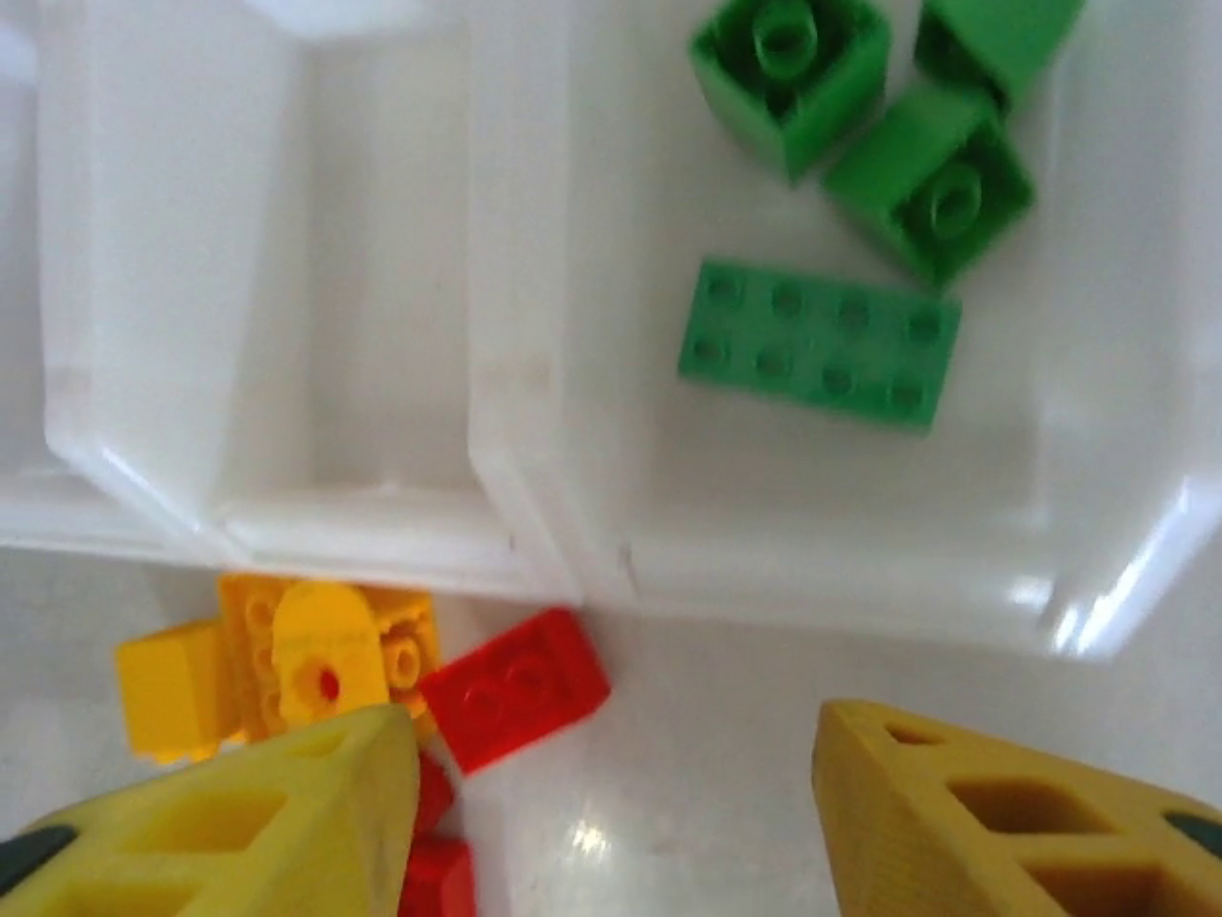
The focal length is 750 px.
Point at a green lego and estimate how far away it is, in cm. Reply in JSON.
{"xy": [936, 182], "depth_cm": 17.1}
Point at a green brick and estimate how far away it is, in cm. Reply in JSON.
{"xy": [863, 352], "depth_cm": 18.0}
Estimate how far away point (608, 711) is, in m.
0.23
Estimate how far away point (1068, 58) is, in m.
0.18
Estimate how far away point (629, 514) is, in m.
0.18
